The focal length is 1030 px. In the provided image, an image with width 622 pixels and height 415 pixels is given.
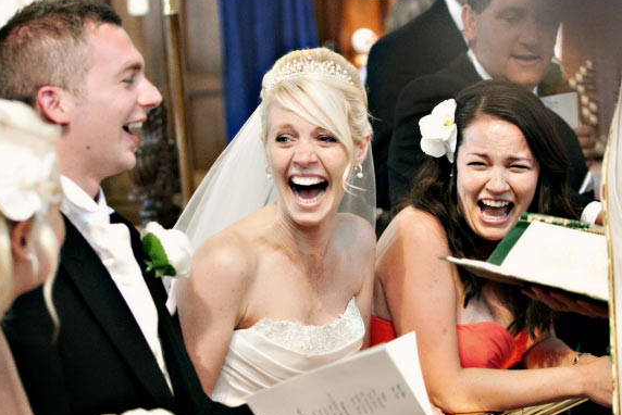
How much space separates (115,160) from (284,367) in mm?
700

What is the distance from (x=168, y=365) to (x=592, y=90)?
2023mm

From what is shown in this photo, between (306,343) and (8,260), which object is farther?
(306,343)

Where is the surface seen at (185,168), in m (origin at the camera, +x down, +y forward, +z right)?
(-0.17, 4.37, -0.54)

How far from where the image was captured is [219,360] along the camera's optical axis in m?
2.49

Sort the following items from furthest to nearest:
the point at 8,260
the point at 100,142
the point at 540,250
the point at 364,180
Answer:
the point at 364,180, the point at 540,250, the point at 100,142, the point at 8,260

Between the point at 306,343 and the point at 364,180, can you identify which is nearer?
the point at 306,343

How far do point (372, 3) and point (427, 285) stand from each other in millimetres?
7012

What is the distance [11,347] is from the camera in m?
1.88

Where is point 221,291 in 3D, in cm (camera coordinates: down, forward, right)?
(20, 247, -22)

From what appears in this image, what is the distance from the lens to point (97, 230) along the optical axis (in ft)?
6.99

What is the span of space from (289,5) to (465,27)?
5285 mm

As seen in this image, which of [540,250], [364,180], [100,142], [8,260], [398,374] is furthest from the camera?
[364,180]

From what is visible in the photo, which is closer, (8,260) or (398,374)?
(8,260)

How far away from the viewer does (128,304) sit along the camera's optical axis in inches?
85.2

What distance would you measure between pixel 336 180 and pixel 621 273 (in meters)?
1.20

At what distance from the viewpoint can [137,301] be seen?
2.20 m

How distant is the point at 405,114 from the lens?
130 inches

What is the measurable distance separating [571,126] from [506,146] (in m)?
0.80

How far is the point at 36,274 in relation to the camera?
1517 millimetres

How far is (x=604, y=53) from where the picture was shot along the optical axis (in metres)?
0.55

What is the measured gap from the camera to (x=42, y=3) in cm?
223

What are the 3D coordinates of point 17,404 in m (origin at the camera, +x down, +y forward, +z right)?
(0.32, 1.66, -0.47)
